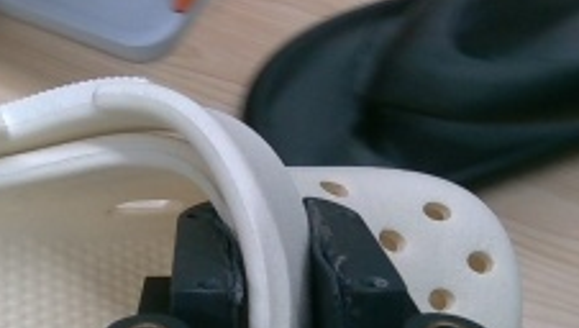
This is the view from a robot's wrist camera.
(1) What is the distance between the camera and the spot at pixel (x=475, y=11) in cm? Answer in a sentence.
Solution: It's roughly 28.7 cm from the lens.
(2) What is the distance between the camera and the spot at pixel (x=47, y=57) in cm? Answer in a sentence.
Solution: It's roughly 30.2 cm from the lens.
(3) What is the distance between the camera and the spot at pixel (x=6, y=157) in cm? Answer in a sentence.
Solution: It's roughly 12.4 cm from the lens.
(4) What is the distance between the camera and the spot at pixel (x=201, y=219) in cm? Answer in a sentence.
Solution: It's roughly 10.4 cm from the lens.
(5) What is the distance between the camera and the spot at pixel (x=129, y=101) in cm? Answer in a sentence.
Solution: It's roughly 10.0 cm from the lens.
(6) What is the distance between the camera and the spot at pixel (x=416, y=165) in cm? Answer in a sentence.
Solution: It's roughly 25.5 cm from the lens.
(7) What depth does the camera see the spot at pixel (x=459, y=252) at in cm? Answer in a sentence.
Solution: The spot at pixel (x=459, y=252) sits about 14.6 cm away.
